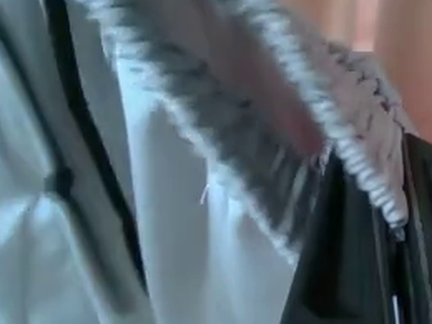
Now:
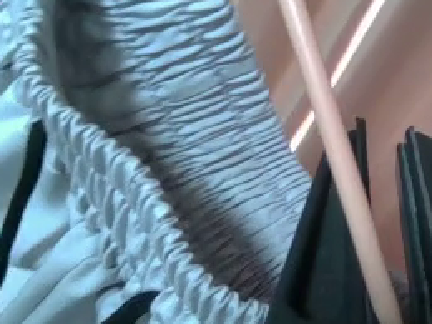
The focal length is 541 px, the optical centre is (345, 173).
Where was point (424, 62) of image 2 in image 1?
out of view
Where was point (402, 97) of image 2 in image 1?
out of view
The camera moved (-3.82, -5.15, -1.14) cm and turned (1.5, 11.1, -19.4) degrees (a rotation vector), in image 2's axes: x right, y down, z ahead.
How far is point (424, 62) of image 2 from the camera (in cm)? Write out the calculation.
In image 1: out of view, so can't triangulate
Depth by eye ≈ 70.0 cm
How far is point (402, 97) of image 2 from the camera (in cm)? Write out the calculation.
In image 1: out of view, so can't triangulate
Depth by eye ≈ 74.7 cm
